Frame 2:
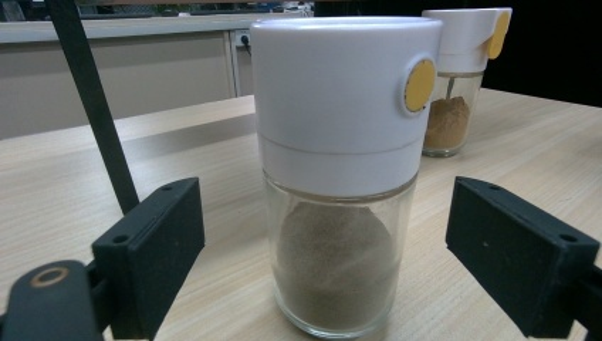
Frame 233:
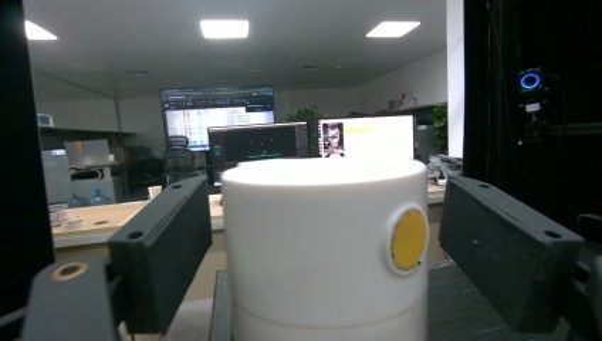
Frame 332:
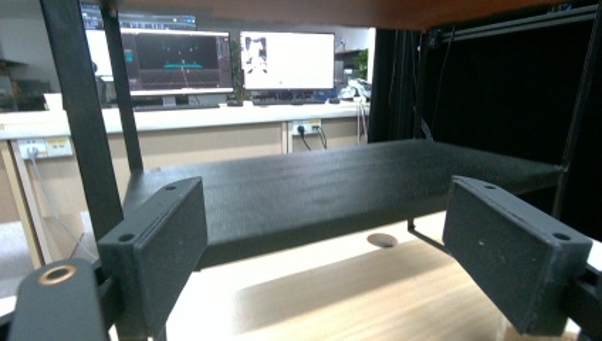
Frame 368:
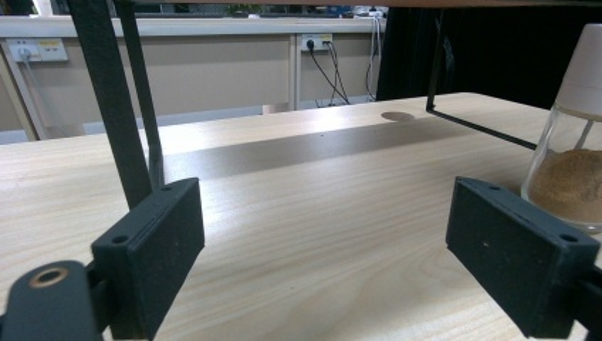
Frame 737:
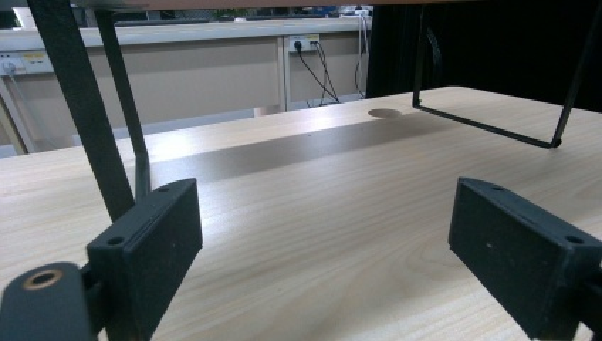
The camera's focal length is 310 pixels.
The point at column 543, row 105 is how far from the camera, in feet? Approximately 2.0 ft
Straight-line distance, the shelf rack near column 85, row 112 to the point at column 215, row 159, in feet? Approximately 0.8 ft
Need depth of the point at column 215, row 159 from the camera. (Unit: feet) Approximately 1.4 ft
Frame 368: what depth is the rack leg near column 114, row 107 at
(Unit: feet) Approximately 0.6 ft
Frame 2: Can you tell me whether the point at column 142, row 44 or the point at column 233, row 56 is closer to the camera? The point at column 142, row 44
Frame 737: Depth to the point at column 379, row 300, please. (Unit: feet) Approximately 0.6 ft
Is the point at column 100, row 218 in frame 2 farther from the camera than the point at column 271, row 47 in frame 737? Nope
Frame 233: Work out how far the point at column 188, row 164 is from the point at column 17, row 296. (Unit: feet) Approximately 9.3 ft
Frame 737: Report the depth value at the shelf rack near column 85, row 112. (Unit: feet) Approximately 0.6 ft
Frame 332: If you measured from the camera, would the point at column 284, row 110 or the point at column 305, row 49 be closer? The point at column 284, row 110
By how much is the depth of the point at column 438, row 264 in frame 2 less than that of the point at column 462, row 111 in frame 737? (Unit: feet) 1.2 ft
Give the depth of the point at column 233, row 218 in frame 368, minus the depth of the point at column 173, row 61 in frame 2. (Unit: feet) -3.4 ft
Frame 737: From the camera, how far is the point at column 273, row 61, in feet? Approximately 4.6 ft
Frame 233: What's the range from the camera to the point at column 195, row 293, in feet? Approximately 4.2 ft
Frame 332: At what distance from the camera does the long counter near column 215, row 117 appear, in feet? Approximately 4.4 ft
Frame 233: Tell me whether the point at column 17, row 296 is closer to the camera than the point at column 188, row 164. Yep
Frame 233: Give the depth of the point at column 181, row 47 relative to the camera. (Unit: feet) Approximately 13.8 ft
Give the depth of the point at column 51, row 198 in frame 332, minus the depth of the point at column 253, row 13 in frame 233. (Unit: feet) -7.9 ft
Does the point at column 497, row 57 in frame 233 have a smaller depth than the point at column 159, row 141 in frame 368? Nope
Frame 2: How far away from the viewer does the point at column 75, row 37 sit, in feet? Approximately 0.6 ft
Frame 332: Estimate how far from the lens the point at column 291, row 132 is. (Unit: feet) Approximately 5.0 ft
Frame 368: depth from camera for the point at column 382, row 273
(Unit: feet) Approximately 0.7 ft
